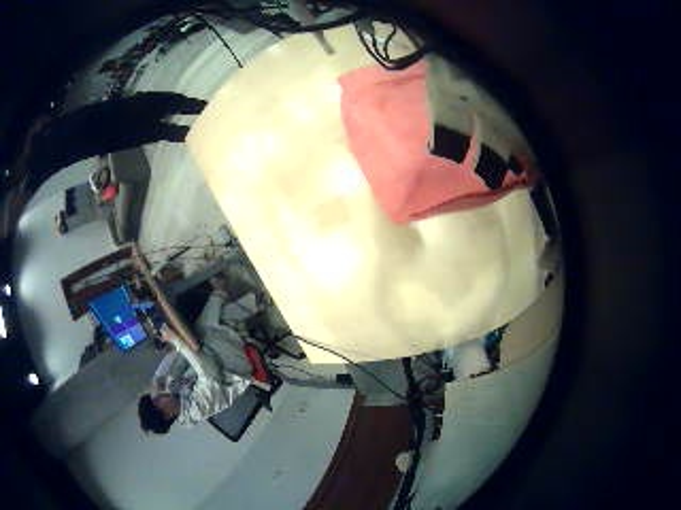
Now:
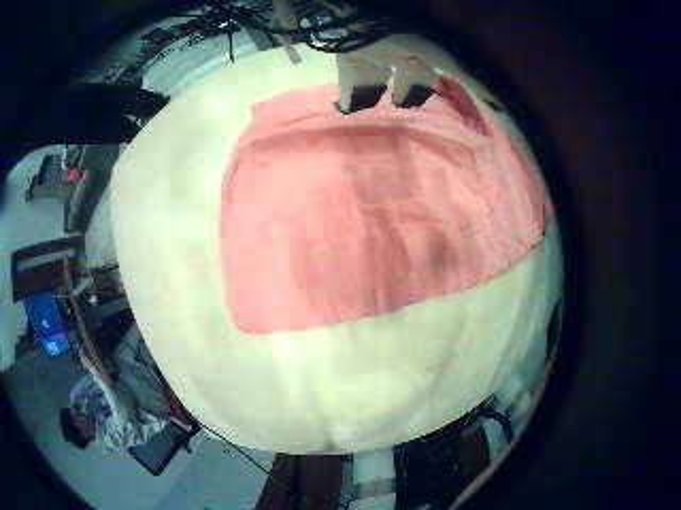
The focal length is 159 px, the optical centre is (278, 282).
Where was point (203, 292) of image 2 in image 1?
[325, 184]
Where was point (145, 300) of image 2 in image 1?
[261, 219]
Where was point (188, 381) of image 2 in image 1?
[304, 286]
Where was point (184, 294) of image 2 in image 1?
[307, 192]
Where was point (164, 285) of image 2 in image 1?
[285, 194]
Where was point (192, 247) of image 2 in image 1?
[311, 155]
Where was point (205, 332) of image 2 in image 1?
[329, 218]
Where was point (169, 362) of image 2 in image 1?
[284, 273]
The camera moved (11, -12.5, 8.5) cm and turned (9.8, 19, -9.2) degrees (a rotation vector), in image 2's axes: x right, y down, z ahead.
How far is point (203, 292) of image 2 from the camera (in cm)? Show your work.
Same point in image 1: (325, 184)
Lens distortion: too large to triangulate
Depth ≈ 18.7 cm
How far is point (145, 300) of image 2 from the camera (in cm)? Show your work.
Same point in image 1: (261, 219)
Lens distortion: too large to triangulate
Depth ≈ 23.0 cm
